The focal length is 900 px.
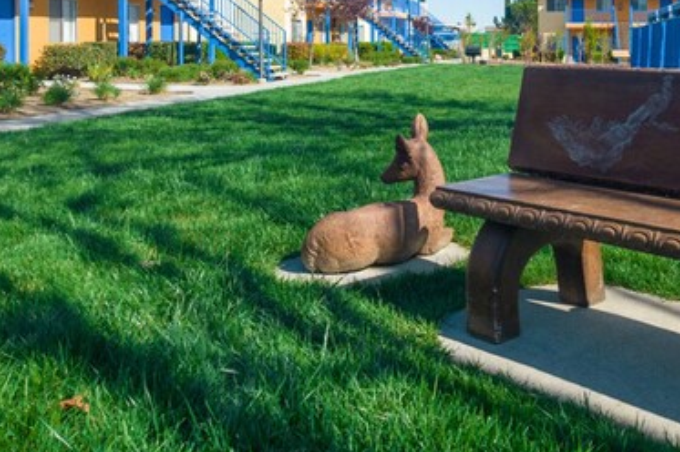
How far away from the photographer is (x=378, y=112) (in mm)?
14085

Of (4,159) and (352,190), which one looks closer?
(352,190)

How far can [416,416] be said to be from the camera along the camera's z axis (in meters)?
2.57

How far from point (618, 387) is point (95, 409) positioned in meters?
1.71

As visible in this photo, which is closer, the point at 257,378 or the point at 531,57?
the point at 257,378

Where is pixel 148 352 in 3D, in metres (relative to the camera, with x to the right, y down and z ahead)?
(-0.63, 0.41, 3.08)

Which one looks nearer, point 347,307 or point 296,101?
point 347,307

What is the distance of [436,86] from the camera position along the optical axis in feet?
71.8

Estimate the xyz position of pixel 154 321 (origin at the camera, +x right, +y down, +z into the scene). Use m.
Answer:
(-0.69, 0.35, 3.49)

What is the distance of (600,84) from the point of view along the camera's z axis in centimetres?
357

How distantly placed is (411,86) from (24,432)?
64.9 feet

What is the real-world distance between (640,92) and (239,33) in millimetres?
25975

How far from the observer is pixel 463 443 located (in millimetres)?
2425

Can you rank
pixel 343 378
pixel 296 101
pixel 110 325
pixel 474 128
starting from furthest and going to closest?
pixel 296 101 > pixel 474 128 > pixel 110 325 > pixel 343 378

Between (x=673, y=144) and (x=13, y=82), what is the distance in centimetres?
1590

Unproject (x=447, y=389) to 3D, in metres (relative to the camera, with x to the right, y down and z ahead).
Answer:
(0.35, 0.52, 2.90)

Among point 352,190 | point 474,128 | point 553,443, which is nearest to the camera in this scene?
point 553,443

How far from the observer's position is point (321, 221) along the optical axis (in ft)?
14.9

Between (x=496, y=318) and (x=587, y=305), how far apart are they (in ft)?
2.45

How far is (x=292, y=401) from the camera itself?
8.73 feet

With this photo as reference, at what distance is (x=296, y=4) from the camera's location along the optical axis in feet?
136

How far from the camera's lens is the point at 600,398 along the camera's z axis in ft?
9.79

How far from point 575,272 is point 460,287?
0.58 m
